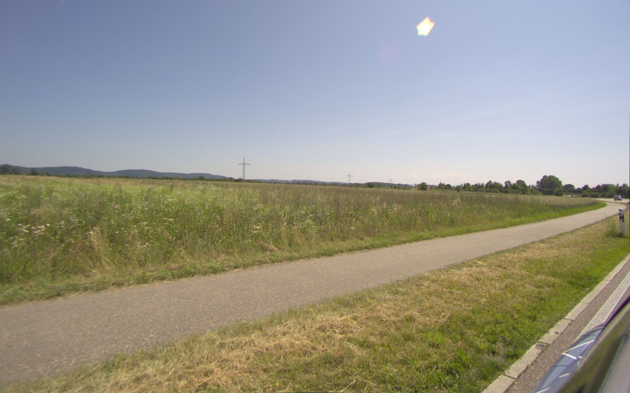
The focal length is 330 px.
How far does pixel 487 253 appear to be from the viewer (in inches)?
363

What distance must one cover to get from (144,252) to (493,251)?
1033 centimetres

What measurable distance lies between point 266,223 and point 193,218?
3792mm

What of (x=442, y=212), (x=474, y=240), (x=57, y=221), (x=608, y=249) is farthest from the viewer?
(x=442, y=212)

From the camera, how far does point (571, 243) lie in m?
10.5

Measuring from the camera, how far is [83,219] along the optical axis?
10.2 m

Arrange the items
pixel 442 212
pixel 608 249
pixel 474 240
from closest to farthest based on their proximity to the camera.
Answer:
pixel 608 249, pixel 474 240, pixel 442 212

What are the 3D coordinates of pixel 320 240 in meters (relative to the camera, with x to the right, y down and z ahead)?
(0.31, 1.49, 10.55)

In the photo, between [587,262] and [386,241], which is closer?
[587,262]

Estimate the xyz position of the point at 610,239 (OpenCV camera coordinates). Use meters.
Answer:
(9.74, 1.46, 10.57)

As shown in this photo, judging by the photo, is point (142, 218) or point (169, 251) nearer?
point (169, 251)

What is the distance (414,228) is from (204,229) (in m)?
8.78

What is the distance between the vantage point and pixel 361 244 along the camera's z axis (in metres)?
10.5

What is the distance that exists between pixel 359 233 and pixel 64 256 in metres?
8.60

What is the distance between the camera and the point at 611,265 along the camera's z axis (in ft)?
23.2

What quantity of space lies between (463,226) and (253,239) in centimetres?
1181

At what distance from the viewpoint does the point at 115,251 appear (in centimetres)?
850

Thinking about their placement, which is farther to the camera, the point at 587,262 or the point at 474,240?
the point at 474,240

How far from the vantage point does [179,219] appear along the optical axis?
14.3 m

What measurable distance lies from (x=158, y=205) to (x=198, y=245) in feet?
29.6

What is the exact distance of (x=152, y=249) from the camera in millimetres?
7970

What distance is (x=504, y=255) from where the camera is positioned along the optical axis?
349 inches

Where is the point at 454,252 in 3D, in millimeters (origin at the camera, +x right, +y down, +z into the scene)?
(4443, 1771, 10075)
